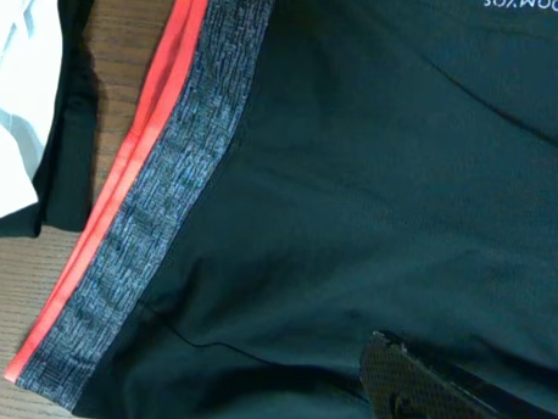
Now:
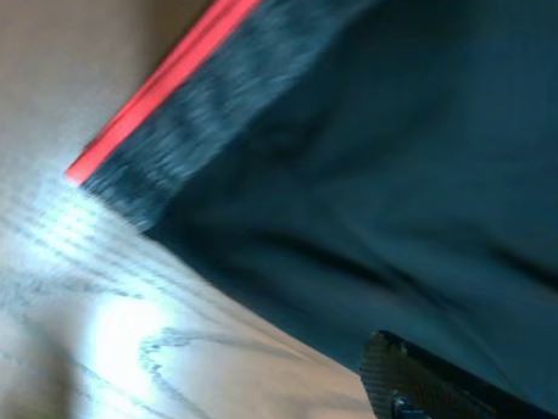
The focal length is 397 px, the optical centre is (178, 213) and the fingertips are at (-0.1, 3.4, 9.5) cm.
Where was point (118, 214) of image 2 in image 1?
[48, 400]
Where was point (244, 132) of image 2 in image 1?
[133, 311]
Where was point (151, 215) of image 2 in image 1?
[73, 397]
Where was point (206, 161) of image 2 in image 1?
[111, 340]
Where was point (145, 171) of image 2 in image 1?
[64, 360]
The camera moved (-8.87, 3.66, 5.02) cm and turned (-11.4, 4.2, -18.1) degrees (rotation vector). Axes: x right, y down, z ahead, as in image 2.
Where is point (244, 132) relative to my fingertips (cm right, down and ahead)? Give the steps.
In image 1: (133, 311)
Lens distortion: small
Corrected for the turn = (133, 311) rotated by (11.4, -4.2, 18.1) degrees = (89, 209)
Disparity in x = 89 - 244 = -155 px
Pixels from centre = 89 - 178 = -89 px
Depth = (focal length * move right - pixels from centre * move ahead) / disparity = (397 * (-8.87) - (-89) * 5.02) / (-155) = (-3521.39 - (-446.78)) / (-155) = -3074.61 / (-155) = 19.8 cm
Right of the camera = (x - centre x) * depth / focal length = (244 - 178) * 19.8 / 397 = 3.3 cm
Down from the camera = (y - centre y) * depth / focal length = (132 - 213) * 19.8 / 397 = -4.0 cm
Offset = (right, down, depth) - fingertips = (3.3, -4.0, 19.8) - (-0.1, 3.4, 9.5) = (3.4, -7.4, 10.3) cm
Is that point where the fingertips would close? no
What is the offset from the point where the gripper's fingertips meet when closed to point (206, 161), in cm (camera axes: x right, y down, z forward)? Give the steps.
In image 1: (111, 340)
Lens distortion: small
Corrected for the turn = (111, 340) rotated by (11.4, -4.2, 18.1) degrees = (61, 229)
Disparity in x = 61 - 206 = -145 px
Pixels from centre = 61 - 178 = -117 px
Depth = (focal length * move right - pixels from centre * move ahead) / disparity = (397 * (-8.87) - (-117) * 5.02) / (-145) = (-3521.39 - (-587.34)) / (-145) = -2934.05 / (-145) = 20.2 cm
Right of the camera = (x - centre x) * depth / focal length = (206 - 178) * 20.2 / 397 = 1.4 cm
Down from the camera = (y - centre y) * depth / focal length = (161 - 213) * 20.2 / 397 = -2.6 cm
Offset = (right, down, depth) - fingertips = (1.4, -2.6, 20.2) - (-0.1, 3.4, 9.5) = (1.5, -6.0, 10.7) cm
Is that point where the fingertips would close? no
